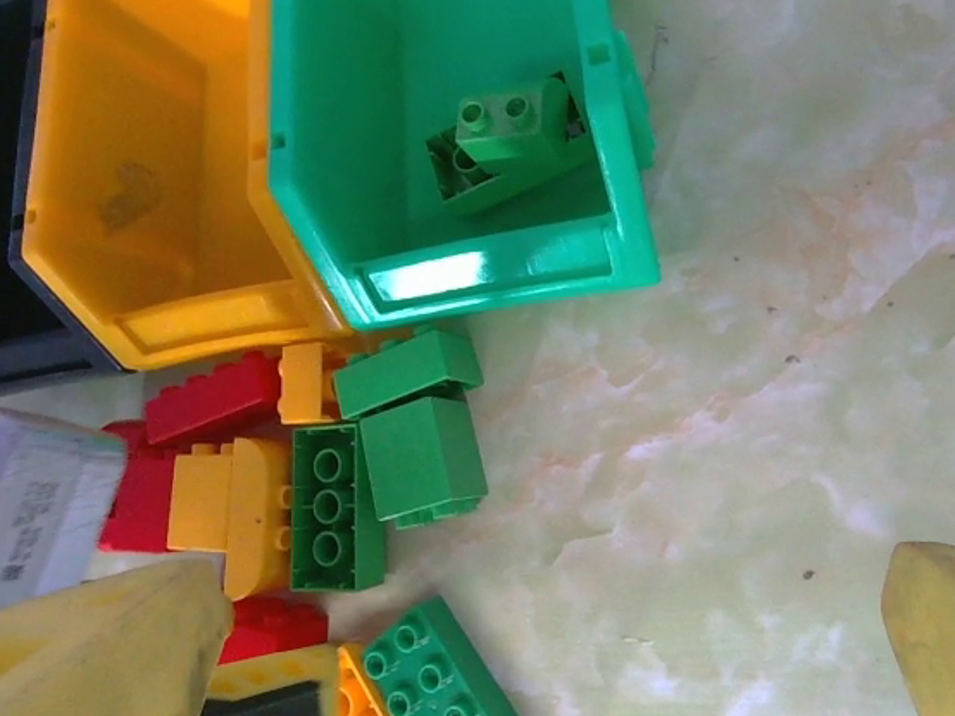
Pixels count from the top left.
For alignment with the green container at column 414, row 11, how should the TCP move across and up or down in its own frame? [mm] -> The in-plane displacement from the gripper axis to the green container at column 414, row 11 amounts to 61 mm to the left and 73 mm up.
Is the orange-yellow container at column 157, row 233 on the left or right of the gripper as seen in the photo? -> left
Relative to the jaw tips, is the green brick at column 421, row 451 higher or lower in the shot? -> In the shot, the green brick at column 421, row 451 appears higher than the jaw tips.
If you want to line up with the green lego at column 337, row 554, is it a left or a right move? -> Pretty sure it's left.
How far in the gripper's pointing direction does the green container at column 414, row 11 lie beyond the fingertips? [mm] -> 279 mm ahead.
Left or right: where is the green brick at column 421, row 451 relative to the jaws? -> Looks like left.
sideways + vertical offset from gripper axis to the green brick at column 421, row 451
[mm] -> The sideways and vertical offset from the gripper's axis to the green brick at column 421, row 451 is 45 mm to the left and 73 mm down.
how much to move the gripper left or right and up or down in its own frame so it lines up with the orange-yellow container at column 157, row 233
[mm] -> The gripper should go 183 mm to the left and 22 mm down.
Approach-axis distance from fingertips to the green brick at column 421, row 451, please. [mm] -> The green brick at column 421, row 451: 133 mm.
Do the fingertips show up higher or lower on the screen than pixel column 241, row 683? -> In the camera image, the fingertips appear higher than pixel column 241, row 683.
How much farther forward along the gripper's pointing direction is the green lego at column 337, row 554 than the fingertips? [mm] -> About 135 mm, forward only.
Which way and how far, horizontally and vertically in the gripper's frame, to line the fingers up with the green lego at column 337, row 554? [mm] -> To center the green lego at column 337, row 554 on the tool axis, the gripper moves 83 mm to the left and 124 mm down.
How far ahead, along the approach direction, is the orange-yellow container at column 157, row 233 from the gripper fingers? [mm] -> 236 mm or so.
